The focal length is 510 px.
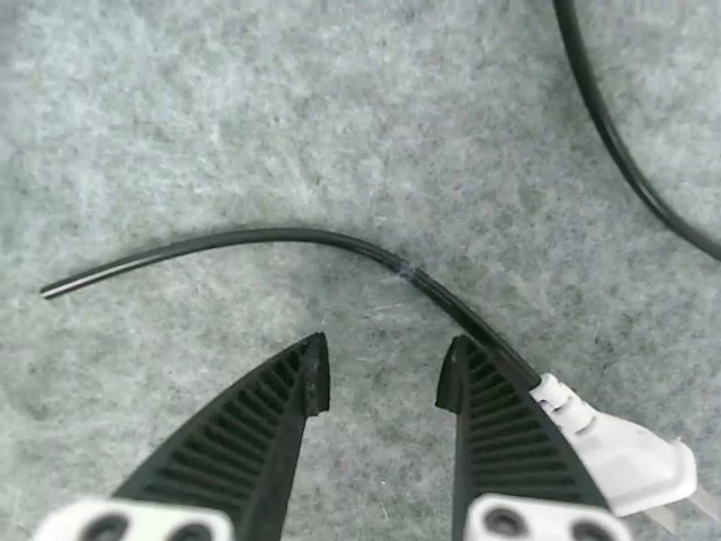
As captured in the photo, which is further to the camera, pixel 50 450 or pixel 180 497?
pixel 50 450

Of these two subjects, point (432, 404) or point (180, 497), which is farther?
point (432, 404)

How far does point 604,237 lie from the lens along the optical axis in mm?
131

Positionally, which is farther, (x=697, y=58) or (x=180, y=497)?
(x=697, y=58)

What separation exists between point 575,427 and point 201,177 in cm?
11.0

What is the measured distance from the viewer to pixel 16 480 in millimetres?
128

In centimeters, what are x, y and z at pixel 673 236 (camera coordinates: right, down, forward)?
(7.8, -0.9, 13.2)

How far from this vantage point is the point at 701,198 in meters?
0.13

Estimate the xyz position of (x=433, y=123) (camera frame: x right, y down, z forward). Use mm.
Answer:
(15, -36, 124)

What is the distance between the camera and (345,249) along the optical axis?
12.6 centimetres

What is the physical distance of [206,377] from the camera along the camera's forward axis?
0.13 m

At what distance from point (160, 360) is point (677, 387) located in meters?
0.14

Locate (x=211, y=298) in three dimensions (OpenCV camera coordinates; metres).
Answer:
(-0.040, 0.007, 0.126)

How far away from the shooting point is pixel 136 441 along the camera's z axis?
12.9cm

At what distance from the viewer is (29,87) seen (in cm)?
11.8

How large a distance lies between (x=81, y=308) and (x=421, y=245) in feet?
0.28

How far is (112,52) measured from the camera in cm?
11.8

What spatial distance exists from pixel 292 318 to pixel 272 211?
2.7 centimetres

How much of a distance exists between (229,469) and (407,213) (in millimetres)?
71

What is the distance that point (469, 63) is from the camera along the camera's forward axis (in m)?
0.12

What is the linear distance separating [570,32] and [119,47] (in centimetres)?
10.6
